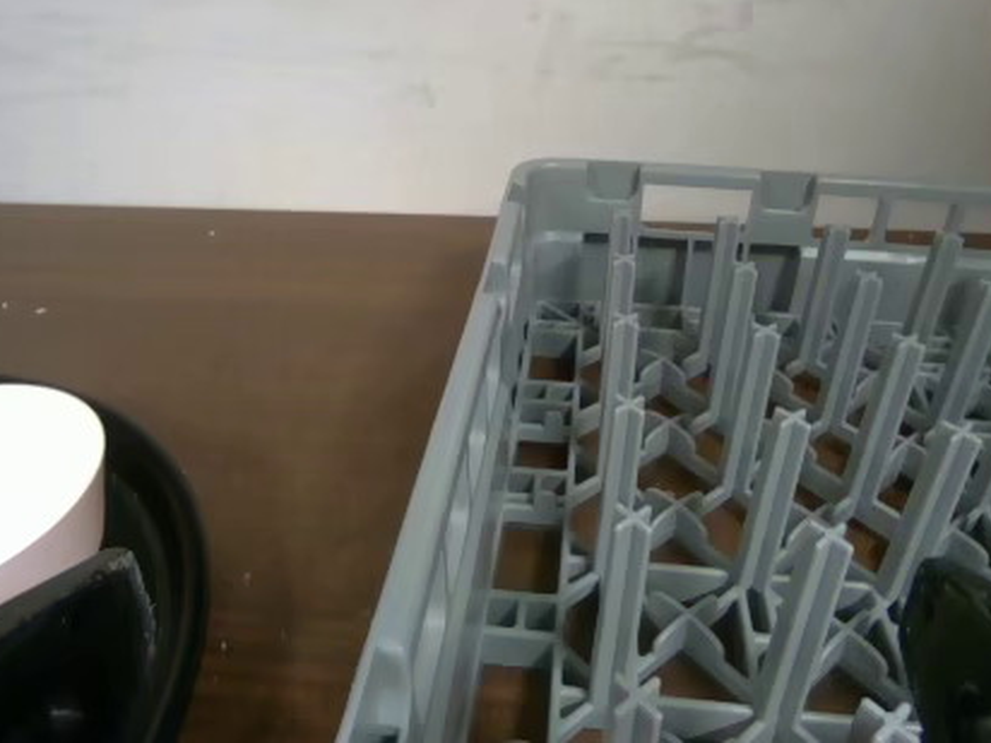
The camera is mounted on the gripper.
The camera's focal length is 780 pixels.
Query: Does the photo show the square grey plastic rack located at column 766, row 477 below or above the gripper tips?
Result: In the photo, the square grey plastic rack located at column 766, row 477 is above the gripper tips.
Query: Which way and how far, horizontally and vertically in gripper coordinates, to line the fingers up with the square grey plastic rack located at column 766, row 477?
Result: Go 3.4 inches right and 3.7 inches down.
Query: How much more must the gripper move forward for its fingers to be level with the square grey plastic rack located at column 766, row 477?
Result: That'd be 5.9 inches.
